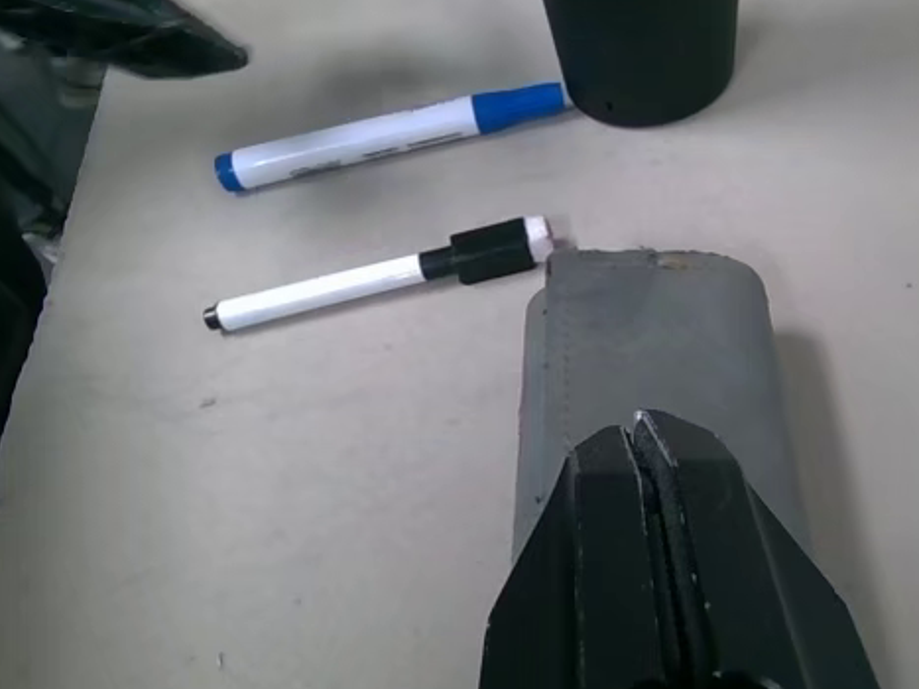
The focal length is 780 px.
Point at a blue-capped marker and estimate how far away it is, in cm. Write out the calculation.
Location: (485, 113)
Edges: (216, 176), (561, 94)
Apparent span = sqrt((561 - 216)^2 + (176 - 94)^2) = 355 px
Physical span: about 12.4 cm
Depth = focal length * physical span / apparent span = 780 * 12.4 / 355 = 27.2 cm
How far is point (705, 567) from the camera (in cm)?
6.5
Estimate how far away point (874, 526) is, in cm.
17.1
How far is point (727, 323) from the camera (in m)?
0.173
